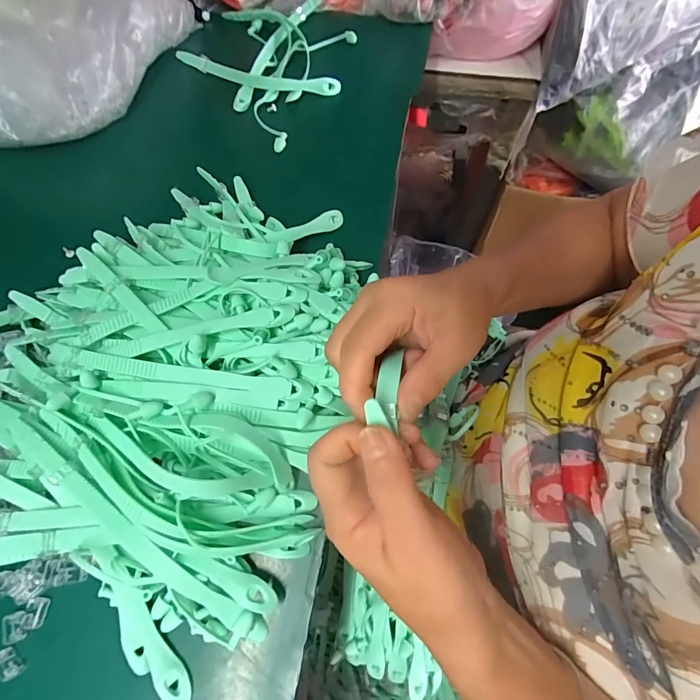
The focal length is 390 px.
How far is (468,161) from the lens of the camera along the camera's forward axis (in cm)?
132.3

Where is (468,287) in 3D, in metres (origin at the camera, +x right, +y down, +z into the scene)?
(0.070, -0.037, 0.231)

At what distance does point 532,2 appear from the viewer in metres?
0.518

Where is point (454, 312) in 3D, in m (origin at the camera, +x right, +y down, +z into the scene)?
(0.057, -0.021, 0.217)

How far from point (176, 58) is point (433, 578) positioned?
2.052 feet

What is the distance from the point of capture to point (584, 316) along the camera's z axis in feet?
0.958

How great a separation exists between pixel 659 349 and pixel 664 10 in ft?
2.089

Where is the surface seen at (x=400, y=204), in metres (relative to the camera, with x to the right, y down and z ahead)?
(0.150, -0.432, 1.176)

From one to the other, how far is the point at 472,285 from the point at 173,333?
0.699 feet

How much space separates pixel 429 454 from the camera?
0.212 metres

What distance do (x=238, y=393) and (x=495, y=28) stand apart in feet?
2.006

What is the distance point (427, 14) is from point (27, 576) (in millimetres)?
708

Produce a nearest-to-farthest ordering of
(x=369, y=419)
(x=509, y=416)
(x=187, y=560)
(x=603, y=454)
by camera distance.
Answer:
1. (x=369, y=419)
2. (x=603, y=454)
3. (x=187, y=560)
4. (x=509, y=416)

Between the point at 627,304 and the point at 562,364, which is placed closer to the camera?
the point at 627,304

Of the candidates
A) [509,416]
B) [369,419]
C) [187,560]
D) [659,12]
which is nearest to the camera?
[369,419]

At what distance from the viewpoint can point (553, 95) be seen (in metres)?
0.584

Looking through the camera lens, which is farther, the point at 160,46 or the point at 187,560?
the point at 160,46

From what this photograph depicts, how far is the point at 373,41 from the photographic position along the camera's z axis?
0.509 meters

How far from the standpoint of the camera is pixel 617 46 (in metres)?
0.570

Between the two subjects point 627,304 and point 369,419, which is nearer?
point 369,419

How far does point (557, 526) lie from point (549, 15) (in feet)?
2.197

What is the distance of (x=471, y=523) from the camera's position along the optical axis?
1.081 ft

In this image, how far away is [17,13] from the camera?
0.345 meters
